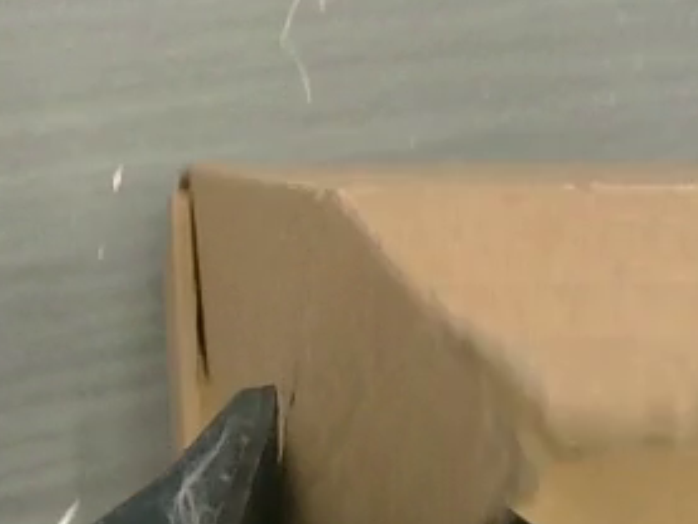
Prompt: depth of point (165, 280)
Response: 33.4 cm

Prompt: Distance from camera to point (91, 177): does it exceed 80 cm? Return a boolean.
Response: False

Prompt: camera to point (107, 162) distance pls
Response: 34.8 cm

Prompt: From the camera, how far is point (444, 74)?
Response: 39.4 cm

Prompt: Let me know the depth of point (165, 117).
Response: 35.9 cm

